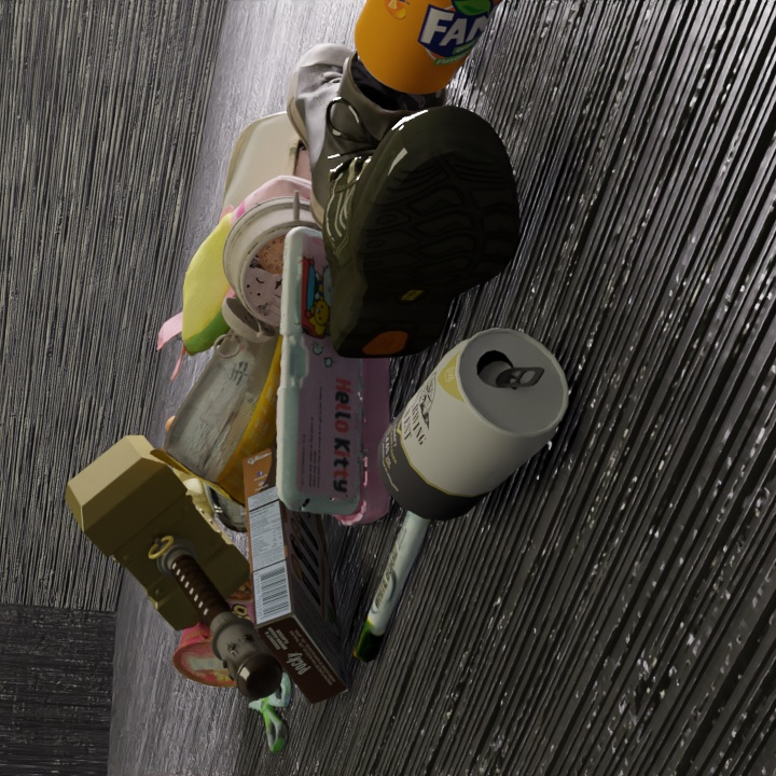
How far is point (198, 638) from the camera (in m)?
1.030
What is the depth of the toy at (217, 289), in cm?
94.1
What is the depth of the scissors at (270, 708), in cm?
99.0
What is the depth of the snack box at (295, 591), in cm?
79.6
